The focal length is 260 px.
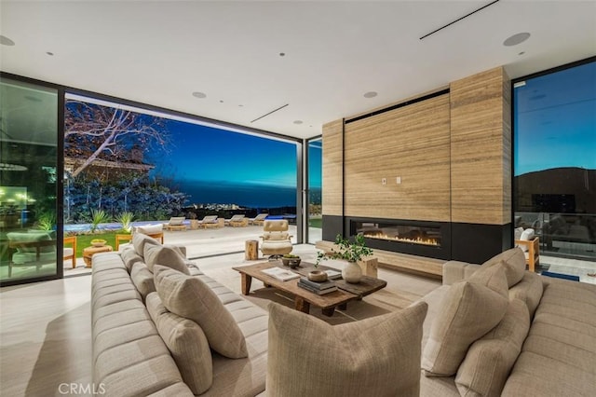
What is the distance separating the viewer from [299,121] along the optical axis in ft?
19.0

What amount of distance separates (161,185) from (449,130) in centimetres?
1059

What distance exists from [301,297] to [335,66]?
2944mm

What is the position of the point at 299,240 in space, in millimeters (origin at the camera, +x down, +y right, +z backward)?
(1212, 40, -7301)

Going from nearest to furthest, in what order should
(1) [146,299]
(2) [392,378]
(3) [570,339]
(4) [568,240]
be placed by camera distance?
1. (2) [392,378]
2. (3) [570,339]
3. (1) [146,299]
4. (4) [568,240]

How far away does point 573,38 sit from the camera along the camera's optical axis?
2840mm

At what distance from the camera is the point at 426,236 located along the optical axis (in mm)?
4348

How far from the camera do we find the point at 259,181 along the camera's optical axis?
592 inches

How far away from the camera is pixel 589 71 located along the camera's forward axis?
330 centimetres

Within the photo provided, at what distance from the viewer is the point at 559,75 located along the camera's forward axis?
3.50 m

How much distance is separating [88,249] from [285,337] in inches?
211

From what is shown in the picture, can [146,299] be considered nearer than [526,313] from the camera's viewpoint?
No

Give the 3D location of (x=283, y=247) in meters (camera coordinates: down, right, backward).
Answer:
(0.95, -0.28, -4.96)

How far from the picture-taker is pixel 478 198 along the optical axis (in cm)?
361

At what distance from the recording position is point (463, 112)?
12.3 feet

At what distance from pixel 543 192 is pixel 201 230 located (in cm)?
1112

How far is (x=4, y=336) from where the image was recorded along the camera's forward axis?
2.35 meters

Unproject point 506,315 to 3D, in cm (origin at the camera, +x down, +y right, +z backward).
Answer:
(59, 104, -128)

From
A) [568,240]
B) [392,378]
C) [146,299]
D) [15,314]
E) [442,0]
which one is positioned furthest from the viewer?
[568,240]

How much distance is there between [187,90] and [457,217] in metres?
4.68

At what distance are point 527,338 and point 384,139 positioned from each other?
4037mm

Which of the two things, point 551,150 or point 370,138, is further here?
point 370,138

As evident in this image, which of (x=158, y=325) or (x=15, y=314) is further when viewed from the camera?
(x=15, y=314)
